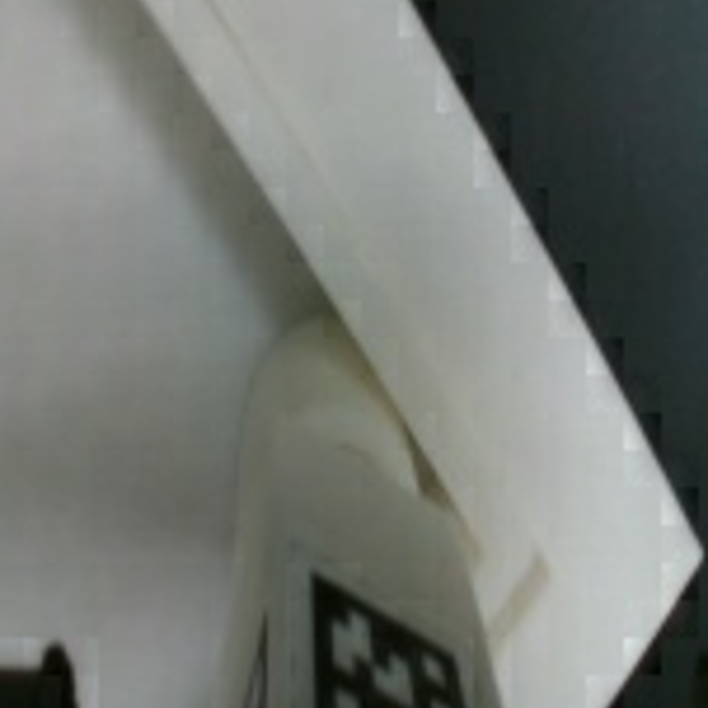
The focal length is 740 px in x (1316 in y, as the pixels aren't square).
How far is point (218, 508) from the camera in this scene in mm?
153

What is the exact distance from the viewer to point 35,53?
132 mm

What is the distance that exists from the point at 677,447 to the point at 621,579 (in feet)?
0.124

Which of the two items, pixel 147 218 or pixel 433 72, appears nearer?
pixel 433 72

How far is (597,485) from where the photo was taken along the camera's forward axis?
0.129 meters

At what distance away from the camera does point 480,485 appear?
0.416 ft

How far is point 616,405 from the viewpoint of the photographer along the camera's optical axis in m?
0.127

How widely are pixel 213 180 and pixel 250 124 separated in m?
0.031

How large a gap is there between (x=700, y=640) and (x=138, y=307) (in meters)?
0.131

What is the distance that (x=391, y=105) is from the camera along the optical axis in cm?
11.2

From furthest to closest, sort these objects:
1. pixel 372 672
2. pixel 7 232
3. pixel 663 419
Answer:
pixel 663 419 → pixel 7 232 → pixel 372 672

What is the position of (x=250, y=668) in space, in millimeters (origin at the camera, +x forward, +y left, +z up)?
(86, 12, -21)

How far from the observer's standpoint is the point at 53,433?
0.146 m

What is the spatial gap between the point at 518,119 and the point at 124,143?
75 millimetres

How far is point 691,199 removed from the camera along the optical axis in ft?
0.495

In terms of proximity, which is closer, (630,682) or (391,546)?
(391,546)

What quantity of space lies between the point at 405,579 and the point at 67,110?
8.0 cm

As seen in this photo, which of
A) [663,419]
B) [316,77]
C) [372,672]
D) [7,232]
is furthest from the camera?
[663,419]

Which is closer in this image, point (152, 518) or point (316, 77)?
point (316, 77)

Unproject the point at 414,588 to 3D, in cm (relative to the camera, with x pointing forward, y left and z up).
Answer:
(10.2, -0.8, -1.8)

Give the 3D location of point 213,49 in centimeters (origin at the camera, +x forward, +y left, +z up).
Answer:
(10.8, 2.1, 2.5)

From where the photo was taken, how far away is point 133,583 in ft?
0.508
